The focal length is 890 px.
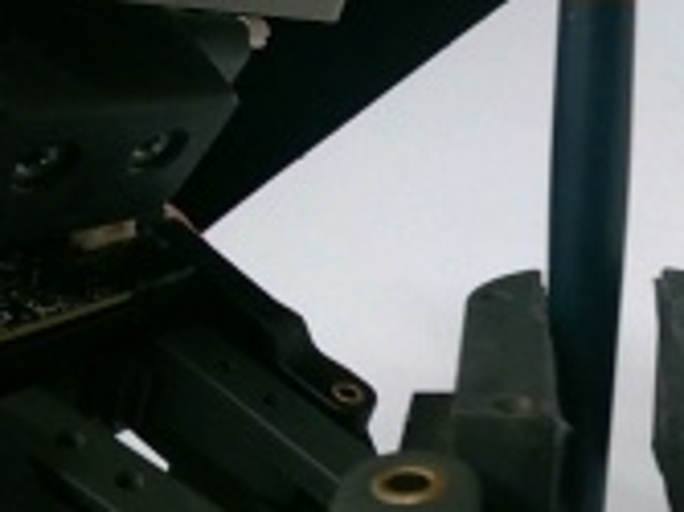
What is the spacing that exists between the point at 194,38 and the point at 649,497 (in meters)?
0.157

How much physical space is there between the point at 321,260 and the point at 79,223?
0.315 metres

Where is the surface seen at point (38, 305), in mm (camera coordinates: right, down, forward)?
(-33, 6, 108)

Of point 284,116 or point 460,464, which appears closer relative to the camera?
point 460,464

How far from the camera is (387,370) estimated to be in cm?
32.1

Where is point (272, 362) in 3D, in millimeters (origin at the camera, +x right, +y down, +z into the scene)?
(-10, 16, 135)

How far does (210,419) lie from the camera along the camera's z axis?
12.4 centimetres

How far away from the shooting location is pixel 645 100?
37.8cm

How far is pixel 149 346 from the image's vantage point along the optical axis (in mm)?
128

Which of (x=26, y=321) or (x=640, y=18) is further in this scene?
(x=640, y=18)

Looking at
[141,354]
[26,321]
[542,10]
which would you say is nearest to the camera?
[26,321]

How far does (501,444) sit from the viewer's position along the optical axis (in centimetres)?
8.4

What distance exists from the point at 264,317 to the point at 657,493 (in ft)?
0.401

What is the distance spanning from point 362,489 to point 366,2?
1201mm

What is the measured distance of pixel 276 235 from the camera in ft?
1.597

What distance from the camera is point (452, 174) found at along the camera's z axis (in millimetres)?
425

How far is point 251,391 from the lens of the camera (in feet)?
0.406
